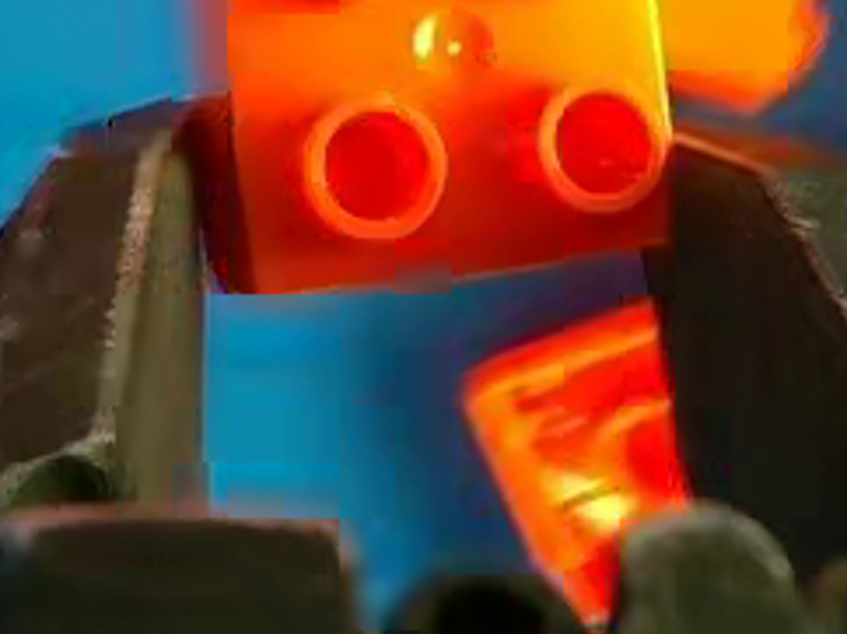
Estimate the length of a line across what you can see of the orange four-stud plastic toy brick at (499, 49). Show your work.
Physical size ≈ 3.1 cm
Endpoints: (228, 64), (654, 42)
Size in pixels = √((654 − 228)² + (64 − 42)²) = 427 px
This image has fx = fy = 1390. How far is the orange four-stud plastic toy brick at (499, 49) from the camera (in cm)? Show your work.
Distance = focal length × physical size ÷ size in pixels = 1390 × 3.1 ÷ 427 = 10.1 cm
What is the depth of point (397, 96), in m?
0.100
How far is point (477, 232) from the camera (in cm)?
10.0
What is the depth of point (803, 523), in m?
0.077
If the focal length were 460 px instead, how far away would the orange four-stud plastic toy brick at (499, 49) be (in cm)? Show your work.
Distance = focal length × physical size ÷ size in pixels = 460 × 3.1 ÷ 427 = 3.3 cm
